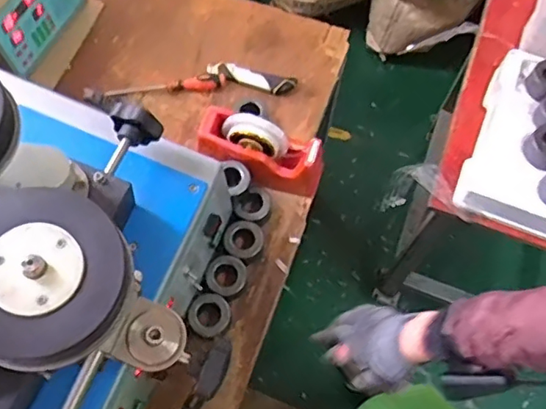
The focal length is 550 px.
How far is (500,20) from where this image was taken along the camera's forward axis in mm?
994

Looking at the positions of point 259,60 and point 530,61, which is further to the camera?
point 259,60

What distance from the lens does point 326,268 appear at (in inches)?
59.52

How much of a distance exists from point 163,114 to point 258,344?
0.423m

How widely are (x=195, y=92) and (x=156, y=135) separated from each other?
33.9 cm

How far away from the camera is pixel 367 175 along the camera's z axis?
162.4cm

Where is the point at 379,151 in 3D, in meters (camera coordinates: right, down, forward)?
(0.321, -0.161, 1.667)

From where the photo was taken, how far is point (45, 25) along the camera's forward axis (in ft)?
3.161

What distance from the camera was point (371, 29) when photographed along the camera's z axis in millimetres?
1789

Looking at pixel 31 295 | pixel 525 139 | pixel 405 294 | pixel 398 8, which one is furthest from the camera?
pixel 398 8

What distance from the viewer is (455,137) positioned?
0.903 metres

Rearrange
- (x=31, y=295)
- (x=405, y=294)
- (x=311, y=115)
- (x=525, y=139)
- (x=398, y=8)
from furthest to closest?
(x=398, y=8)
(x=405, y=294)
(x=311, y=115)
(x=525, y=139)
(x=31, y=295)

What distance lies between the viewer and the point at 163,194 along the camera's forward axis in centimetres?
68.3

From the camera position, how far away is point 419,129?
1.689 m

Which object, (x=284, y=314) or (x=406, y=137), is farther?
(x=406, y=137)

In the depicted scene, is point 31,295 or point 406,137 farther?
point 406,137

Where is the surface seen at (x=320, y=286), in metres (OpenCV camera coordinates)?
(0.125, 0.218, 1.487)

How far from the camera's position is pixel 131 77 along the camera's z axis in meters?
1.015

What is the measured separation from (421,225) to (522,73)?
0.519 meters

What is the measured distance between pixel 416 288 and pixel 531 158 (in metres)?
0.563

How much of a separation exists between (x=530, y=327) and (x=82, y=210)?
38.0cm

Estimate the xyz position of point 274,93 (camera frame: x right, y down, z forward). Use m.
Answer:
(0.002, -0.199, 0.979)

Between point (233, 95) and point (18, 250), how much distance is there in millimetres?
633
